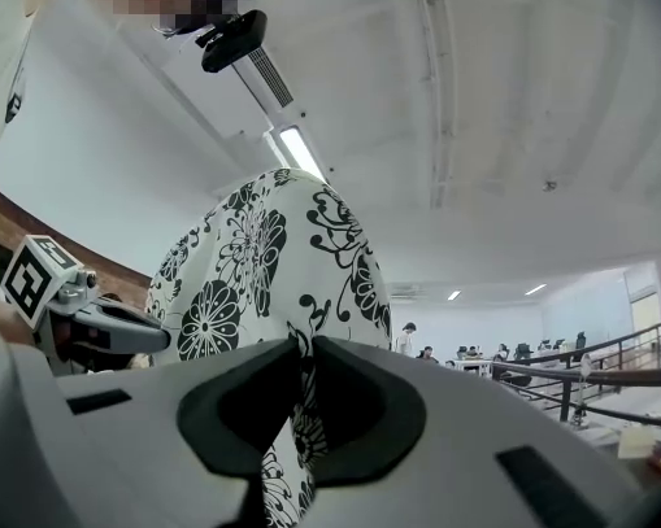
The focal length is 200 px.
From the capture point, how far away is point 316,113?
2.572 meters

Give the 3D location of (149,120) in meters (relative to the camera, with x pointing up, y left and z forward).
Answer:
(1.791, 2.265, 1.452)

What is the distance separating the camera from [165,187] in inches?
74.91

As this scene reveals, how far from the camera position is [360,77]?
205.0 cm

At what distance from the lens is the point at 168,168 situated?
1.878 metres

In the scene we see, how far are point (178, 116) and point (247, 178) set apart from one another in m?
1.673

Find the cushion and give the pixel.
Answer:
(268, 264)

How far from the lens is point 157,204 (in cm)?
184.8

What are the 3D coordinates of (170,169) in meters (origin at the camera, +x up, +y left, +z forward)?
(1.237, 2.128, 1.916)

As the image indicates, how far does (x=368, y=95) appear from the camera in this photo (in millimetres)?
2250

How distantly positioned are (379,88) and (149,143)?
3.246 metres

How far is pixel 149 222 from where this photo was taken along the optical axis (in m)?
1.795

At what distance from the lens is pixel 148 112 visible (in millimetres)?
1396
